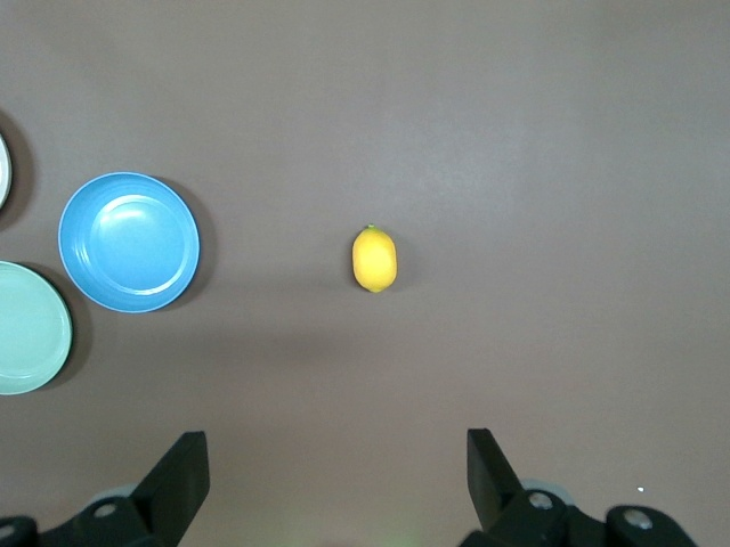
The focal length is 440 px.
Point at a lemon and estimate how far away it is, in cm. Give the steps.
Location: (373, 247)
Opposite edges: (374, 226), (374, 292)
Span in the image = 292 − 226 = 66 px
True span ≈ 8.9 cm
Depth = focal length × true span / span in the image = 440 × 8.9 / 66 = 59.3 cm
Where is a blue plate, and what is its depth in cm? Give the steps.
Location: (128, 230)
Opposite edges: (77, 191), (180, 293)
Span in the image = √((180 − 77)² + (293 − 191)²) = 145 px
True span ≈ 19.8 cm
Depth = focal length × true span / span in the image = 440 × 19.8 / 145 = 60.1 cm
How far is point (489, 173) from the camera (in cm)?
62.3
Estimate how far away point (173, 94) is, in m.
0.611
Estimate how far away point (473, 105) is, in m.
0.610
